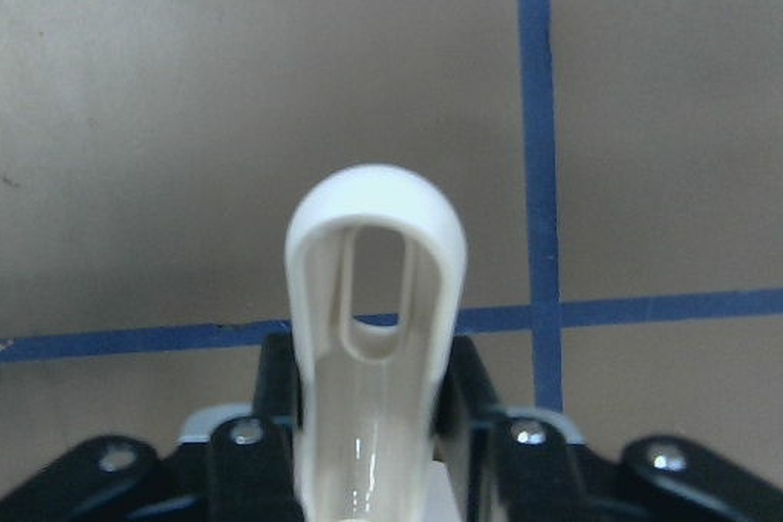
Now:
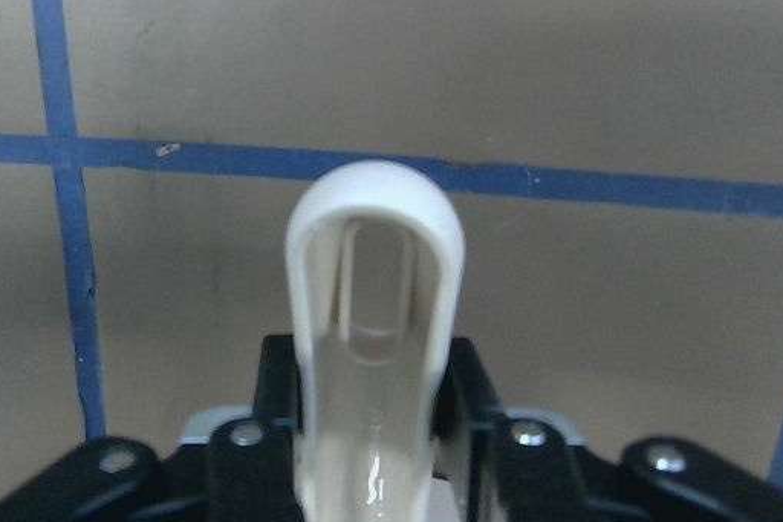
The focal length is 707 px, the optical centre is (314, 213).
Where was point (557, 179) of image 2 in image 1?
hidden
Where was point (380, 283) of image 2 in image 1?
hidden
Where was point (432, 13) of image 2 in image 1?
[182, 217]
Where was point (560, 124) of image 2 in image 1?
hidden
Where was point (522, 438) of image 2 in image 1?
on the gripper
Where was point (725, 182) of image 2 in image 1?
hidden
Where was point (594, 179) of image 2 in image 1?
hidden
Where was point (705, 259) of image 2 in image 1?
hidden
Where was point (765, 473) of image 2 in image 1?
out of view
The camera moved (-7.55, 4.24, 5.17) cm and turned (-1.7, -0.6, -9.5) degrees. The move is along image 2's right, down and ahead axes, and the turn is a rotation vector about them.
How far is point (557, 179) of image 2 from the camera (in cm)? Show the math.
Match in image 1: hidden, so can't triangulate
Depth ≈ 20.5 cm
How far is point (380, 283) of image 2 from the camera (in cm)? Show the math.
Match in image 1: hidden, so can't triangulate
Depth ≈ 22.2 cm
